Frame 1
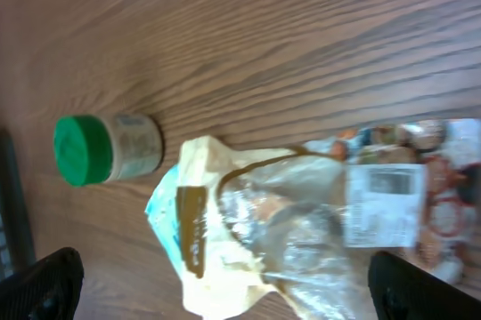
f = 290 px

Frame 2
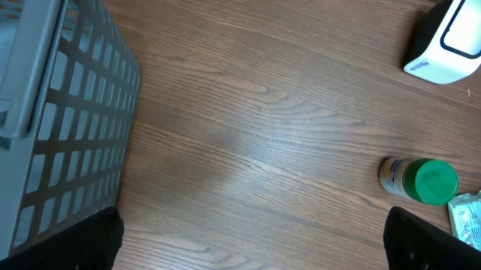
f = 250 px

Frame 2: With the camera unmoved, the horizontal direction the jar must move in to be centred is left.
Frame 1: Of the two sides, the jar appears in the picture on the left.
